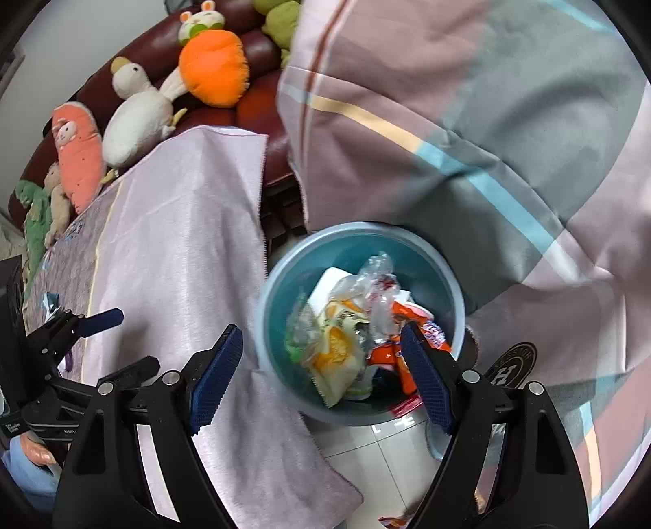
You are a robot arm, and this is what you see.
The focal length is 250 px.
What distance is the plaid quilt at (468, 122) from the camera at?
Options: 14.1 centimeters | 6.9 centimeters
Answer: 14.1 centimeters
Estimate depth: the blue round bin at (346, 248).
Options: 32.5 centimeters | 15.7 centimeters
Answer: 32.5 centimeters
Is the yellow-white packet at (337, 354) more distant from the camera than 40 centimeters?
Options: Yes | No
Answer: No
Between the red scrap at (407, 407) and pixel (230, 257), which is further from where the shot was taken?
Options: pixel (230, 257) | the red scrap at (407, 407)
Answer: pixel (230, 257)
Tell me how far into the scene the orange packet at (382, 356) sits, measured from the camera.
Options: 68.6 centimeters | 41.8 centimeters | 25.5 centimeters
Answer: 25.5 centimeters
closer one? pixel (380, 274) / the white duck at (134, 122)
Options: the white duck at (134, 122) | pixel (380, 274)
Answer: pixel (380, 274)
